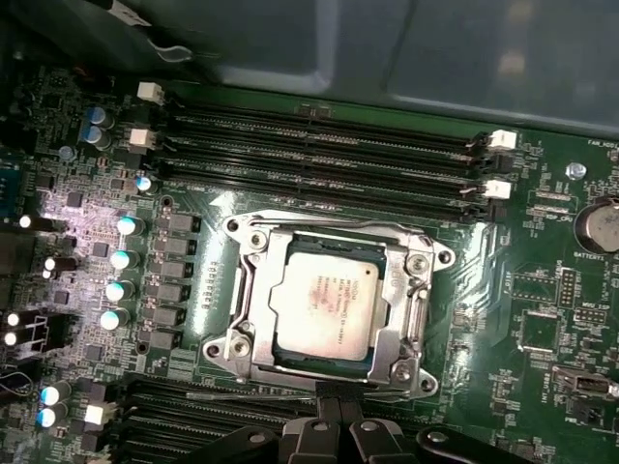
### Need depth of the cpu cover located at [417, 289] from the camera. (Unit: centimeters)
16.2

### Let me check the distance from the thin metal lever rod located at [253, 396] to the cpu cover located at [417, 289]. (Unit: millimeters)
84

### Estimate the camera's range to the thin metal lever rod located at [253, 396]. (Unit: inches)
6.5

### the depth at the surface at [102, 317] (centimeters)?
16.3

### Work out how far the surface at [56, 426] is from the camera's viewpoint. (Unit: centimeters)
16.9

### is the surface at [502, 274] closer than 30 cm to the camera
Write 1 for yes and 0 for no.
1

